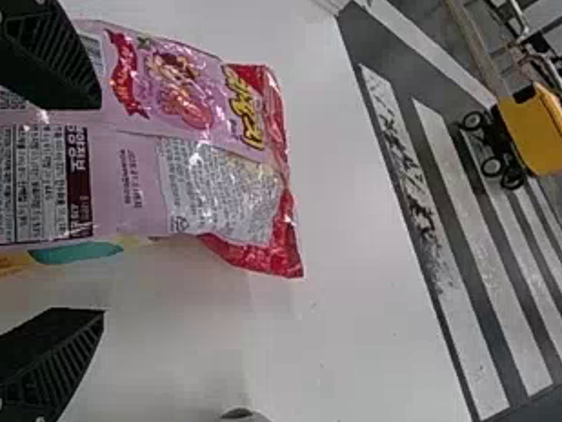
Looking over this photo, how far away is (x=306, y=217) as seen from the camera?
37.8 centimetres

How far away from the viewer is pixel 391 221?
1.630 feet

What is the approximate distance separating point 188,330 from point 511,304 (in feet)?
10.607

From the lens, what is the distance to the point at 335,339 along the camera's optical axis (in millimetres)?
338

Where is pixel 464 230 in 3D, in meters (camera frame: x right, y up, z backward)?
(1.283, -0.134, -2.898)

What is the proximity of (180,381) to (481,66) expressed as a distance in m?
6.965

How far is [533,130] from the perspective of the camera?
3646 millimetres

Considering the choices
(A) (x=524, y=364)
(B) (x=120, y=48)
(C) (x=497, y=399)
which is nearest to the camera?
(B) (x=120, y=48)

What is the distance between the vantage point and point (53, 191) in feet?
0.547

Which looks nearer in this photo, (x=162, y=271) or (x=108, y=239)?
(x=108, y=239)

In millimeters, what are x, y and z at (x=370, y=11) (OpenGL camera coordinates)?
(777, 1761, -3535)

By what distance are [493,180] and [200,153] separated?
4.353m

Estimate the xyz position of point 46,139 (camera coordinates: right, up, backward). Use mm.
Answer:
(-108, 33, -171)

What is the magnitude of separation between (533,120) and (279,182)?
4105 millimetres

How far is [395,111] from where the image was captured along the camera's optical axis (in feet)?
9.588

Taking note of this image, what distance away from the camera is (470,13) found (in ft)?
22.371

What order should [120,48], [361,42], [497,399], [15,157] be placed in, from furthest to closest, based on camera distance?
[361,42] > [497,399] > [120,48] > [15,157]

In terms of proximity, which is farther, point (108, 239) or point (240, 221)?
point (240, 221)

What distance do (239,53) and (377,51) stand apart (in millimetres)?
3110

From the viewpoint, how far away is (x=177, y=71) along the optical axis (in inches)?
9.55

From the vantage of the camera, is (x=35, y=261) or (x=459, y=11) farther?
(x=459, y=11)

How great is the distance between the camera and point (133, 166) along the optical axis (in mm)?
189

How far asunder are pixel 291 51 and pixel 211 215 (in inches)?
13.98
